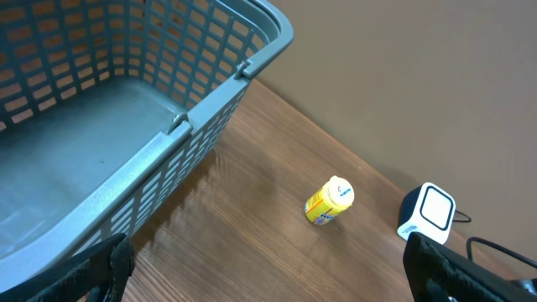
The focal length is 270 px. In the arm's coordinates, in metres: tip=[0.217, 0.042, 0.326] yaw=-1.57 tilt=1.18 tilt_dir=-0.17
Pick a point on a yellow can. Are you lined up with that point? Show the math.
Yellow can: at (332, 200)
Where the gripper would land if lowered straight down: below the image
Offset right in the image ≈ 0.221 m
Offset up in the image ≈ 0.199 m
Image right, in the arm's axes = (cos(yaw), sin(yaw)) = (cos(-1.57), sin(-1.57)) = (0.001, -1.000)
Image up, in the arm's axes = (-sin(yaw), cos(yaw)) = (1.000, 0.001)
Move = offset right * image right + offset up * image up = 0.221 * (0.001, -1.000) + 0.199 * (1.000, 0.001) = (0.199, -0.221) m
Target = tip + move = (0.217, 0.042) + (0.199, -0.221) = (0.416, -0.179) m
Length of the move = sqrt(0.199^2 + (-0.221)^2) = 0.297 m
Lined up (within 0.02 m)? 0.297 >= 0.02, so no
